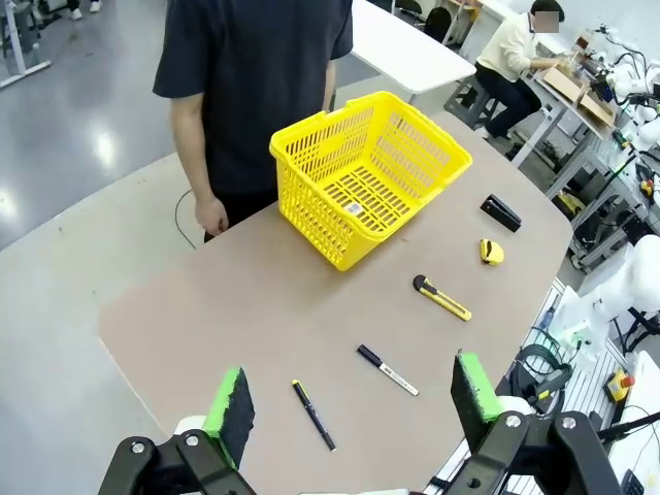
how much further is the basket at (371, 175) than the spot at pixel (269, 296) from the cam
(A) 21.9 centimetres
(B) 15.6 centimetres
(A) 21.9 centimetres
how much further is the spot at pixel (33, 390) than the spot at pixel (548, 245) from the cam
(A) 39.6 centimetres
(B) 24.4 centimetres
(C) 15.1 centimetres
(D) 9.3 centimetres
(C) 15.1 centimetres
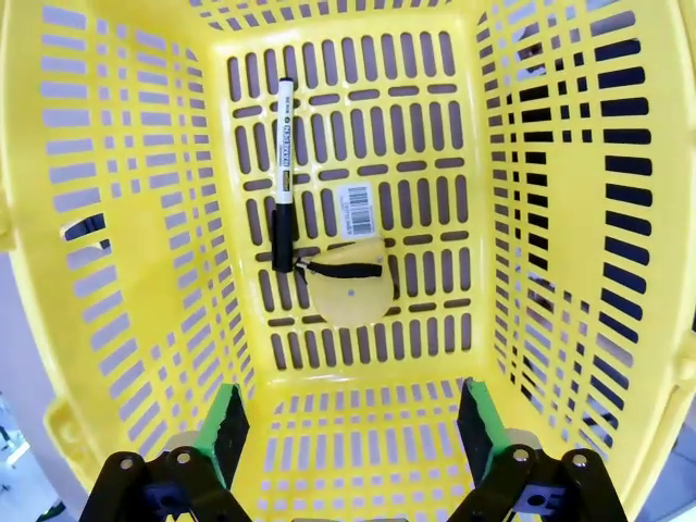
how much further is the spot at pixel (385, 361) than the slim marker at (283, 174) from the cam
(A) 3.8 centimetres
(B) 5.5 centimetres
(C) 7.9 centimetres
(B) 5.5 centimetres
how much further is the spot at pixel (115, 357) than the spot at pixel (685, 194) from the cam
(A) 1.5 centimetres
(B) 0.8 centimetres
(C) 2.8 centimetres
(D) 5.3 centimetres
(D) 5.3 centimetres
